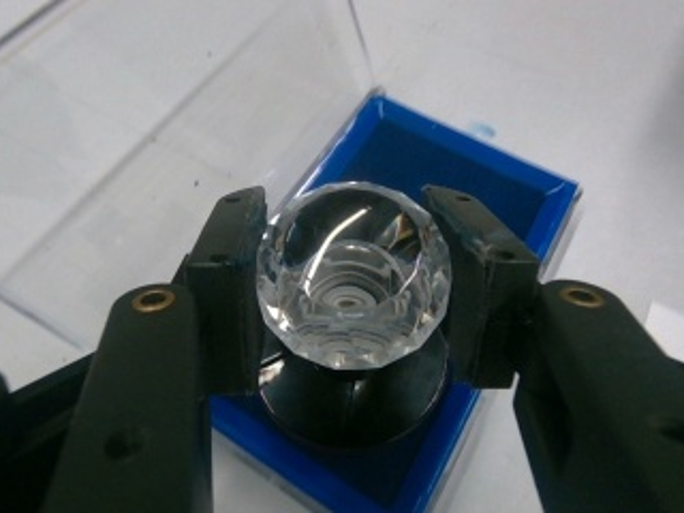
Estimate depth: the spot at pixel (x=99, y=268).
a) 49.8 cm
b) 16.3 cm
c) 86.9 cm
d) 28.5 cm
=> b) 16.3 cm
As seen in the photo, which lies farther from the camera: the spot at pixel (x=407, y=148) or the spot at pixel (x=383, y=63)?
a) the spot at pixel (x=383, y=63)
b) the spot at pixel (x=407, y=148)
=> a) the spot at pixel (x=383, y=63)
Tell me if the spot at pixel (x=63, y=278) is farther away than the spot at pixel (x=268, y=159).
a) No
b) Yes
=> a) No
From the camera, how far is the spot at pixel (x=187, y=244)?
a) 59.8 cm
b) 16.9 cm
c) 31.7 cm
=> b) 16.9 cm
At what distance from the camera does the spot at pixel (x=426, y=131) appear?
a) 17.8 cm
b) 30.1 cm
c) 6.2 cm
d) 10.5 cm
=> a) 17.8 cm
